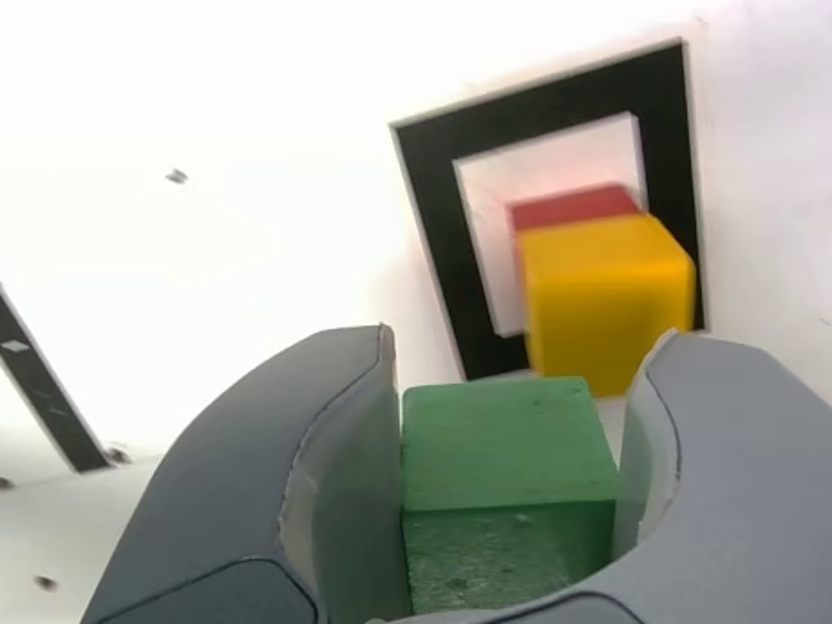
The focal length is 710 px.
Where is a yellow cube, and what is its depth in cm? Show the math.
Pixel: (606, 281)
Opposite edges: (528, 314), (694, 298)
Size in the image = sqrt((694 - 528)**2 + (314 - 298)**2) = 167 px
Real size ~ 4.4 cm
Distance = focal length * real size / size in the image = 710 * 4.4 / 167 = 18.7 cm
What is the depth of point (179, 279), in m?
0.28
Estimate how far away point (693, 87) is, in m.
0.23
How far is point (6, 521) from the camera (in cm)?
35.1
